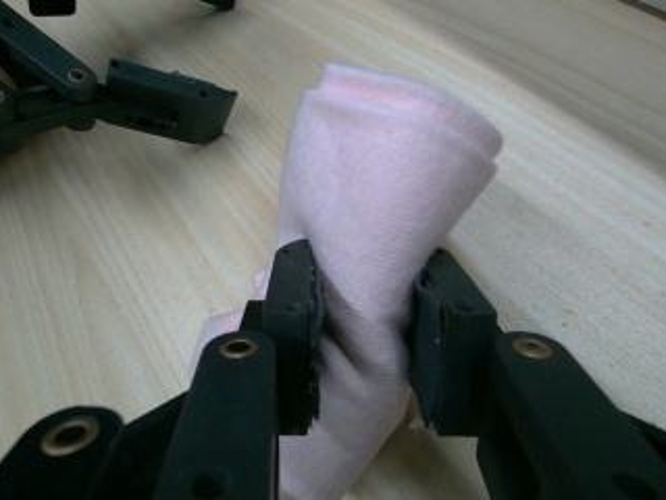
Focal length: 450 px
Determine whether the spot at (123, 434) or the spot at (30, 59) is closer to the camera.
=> spot at (123, 434)
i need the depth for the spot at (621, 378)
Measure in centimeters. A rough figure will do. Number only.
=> 10
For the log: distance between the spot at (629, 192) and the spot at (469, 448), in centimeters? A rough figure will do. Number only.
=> 8
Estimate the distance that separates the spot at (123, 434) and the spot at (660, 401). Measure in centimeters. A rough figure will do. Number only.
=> 11
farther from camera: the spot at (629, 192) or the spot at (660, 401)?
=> spot at (629, 192)
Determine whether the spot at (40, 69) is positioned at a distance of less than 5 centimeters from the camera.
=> no
